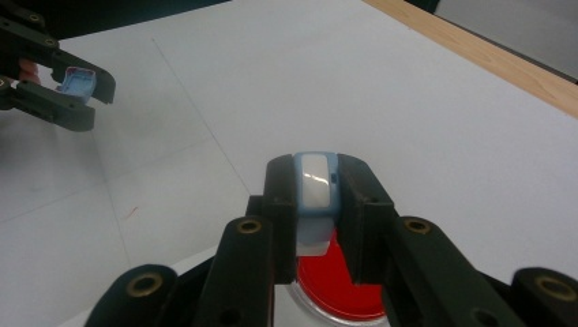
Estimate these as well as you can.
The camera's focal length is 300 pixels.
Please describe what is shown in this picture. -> Dark robotic gripper fingers hold a light-blue and white object above a white surface with a round red item beneath, while a second gripper at the upper left holds another light-blue piece.
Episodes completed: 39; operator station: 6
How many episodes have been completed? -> 39 episodes
what's the real distance point (533, 214) to the pale-blue applicator at (316, 198)
Roughly is fine. Spell it out. -> Twenty-one centimetres
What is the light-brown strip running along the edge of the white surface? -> It appears to be the wood-toned edge of the table.
The pale-blue applicator at (316, 198) — depth? Roughly is fine. Spell it out. -> Nine centimetres
